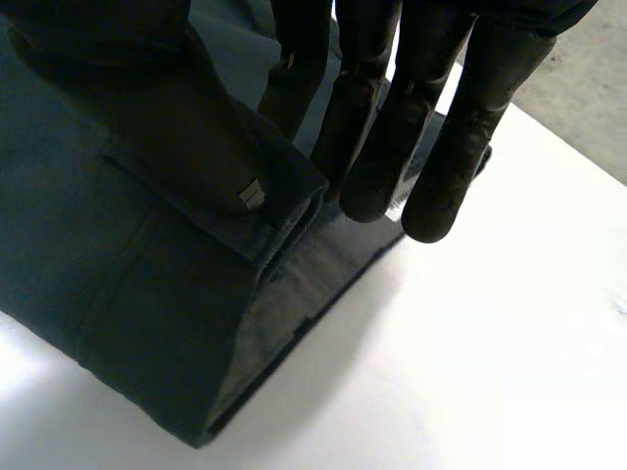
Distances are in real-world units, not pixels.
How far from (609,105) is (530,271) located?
441 mm

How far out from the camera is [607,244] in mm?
360

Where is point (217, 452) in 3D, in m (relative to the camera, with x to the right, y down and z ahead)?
(-0.028, 0.067, 0.116)

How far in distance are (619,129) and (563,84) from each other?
3.94 inches

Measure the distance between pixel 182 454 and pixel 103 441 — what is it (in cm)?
2.2

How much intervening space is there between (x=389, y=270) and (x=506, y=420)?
8.5 centimetres

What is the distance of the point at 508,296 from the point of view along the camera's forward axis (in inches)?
9.24

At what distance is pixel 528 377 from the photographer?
0.194m

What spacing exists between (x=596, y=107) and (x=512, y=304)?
0.488m

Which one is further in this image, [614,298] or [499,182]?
[499,182]

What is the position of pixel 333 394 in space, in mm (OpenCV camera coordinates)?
(9, 61, 145)

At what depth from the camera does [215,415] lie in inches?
4.79

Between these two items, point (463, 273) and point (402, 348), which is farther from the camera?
point (463, 273)

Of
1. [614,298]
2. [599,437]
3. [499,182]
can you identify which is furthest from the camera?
[499,182]

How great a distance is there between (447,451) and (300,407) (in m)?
0.062

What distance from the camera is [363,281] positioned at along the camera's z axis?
0.191m

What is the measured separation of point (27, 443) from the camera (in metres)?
0.101

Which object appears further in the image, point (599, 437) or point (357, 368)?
point (599, 437)

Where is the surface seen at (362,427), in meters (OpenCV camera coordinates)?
(0.019, 0.072, 0.140)

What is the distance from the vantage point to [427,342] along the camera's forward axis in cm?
18.2

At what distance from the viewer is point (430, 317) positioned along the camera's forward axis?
0.633 ft

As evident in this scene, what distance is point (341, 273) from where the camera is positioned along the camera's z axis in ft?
0.607

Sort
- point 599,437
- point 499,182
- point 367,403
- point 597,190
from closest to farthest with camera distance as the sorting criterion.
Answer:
point 367,403 < point 599,437 < point 499,182 < point 597,190
